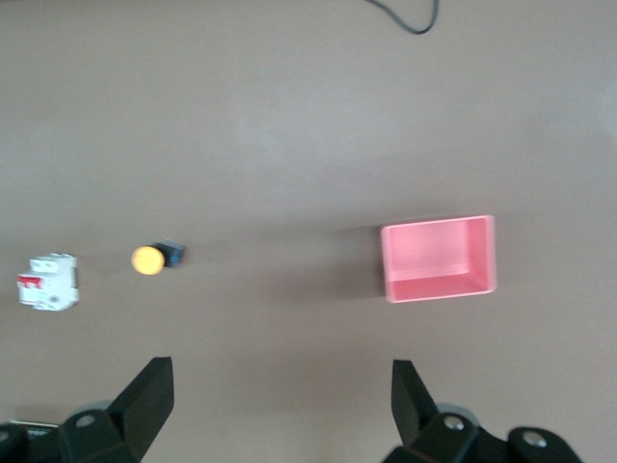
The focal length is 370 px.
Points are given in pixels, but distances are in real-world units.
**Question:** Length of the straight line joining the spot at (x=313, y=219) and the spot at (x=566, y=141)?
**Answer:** 0.389 metres

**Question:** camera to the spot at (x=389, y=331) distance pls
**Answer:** 0.596 metres

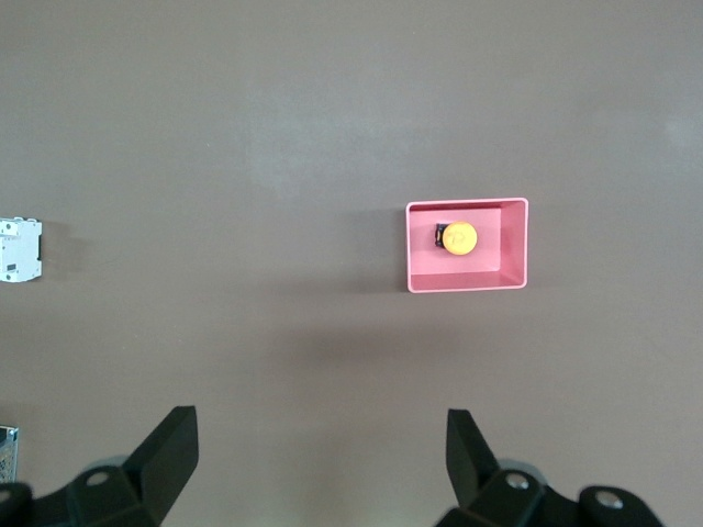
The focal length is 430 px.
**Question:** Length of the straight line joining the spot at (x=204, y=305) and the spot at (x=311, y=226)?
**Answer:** 0.183 metres

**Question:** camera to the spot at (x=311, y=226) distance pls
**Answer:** 0.567 metres

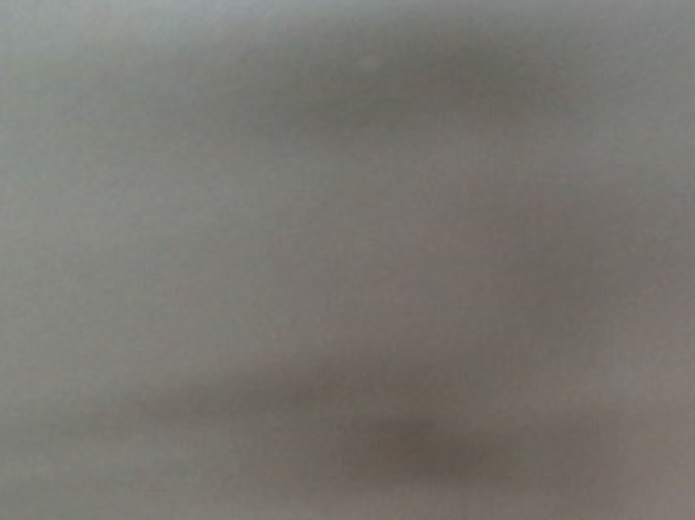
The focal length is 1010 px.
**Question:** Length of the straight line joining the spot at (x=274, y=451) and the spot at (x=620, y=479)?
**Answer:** 0.099 metres

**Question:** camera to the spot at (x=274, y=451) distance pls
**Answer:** 0.285 metres

